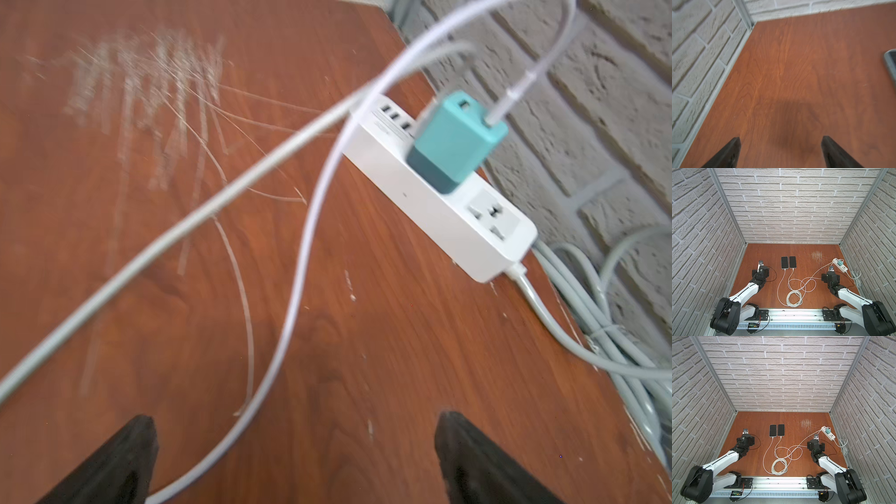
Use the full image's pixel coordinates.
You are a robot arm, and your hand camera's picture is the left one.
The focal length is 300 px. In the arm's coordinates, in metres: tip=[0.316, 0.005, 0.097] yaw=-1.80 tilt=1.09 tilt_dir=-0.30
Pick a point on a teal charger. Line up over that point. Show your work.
Teal charger: pixel (454, 142)
Spot straight below the gripper: (282, 453)
Gap right in the picture: about 0.101 m
Gap up in the picture: about 0.158 m
Picture right, in the arm's axes = (cos(yaw), sin(yaw)) = (cos(-1.80), sin(-1.80)) = (-0.227, -0.974)
Picture up, in the arm's axes = (-sin(yaw), cos(yaw)) = (0.974, -0.227)
Move = gap right * picture right + gap up * picture up = 0.101 * (-0.227, -0.974) + 0.158 * (0.974, -0.227) = (0.131, -0.134) m
New position = tip + move = (0.316, 0.005) + (0.131, -0.134) = (0.447, -0.129) m
Distance to move = sqrt(0.131^2 + (-0.134)^2) = 0.187 m
Lined up before moving (within 0.02 m)? 0.187 >= 0.02, so no
